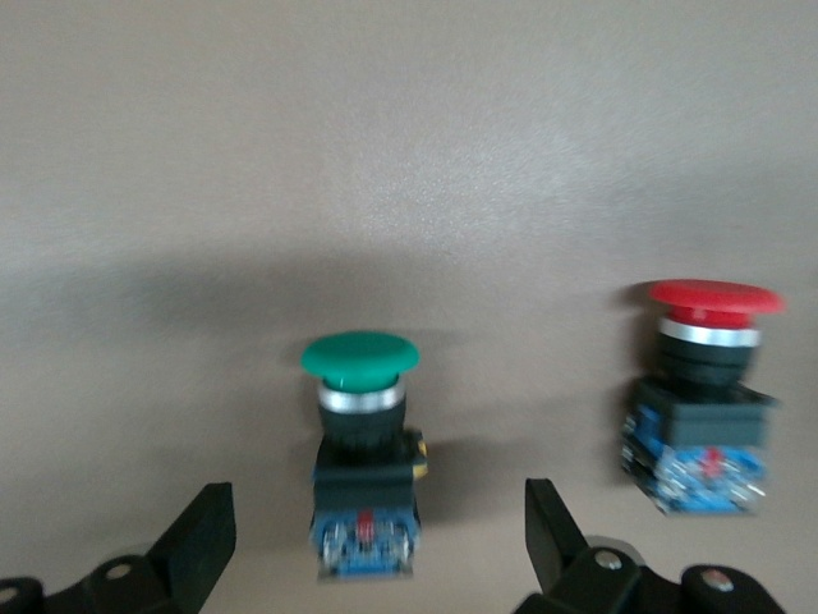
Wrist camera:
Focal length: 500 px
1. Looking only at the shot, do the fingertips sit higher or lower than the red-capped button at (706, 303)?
lower
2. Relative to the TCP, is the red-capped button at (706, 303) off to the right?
yes
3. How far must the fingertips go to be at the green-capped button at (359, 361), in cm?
4.5 centimeters
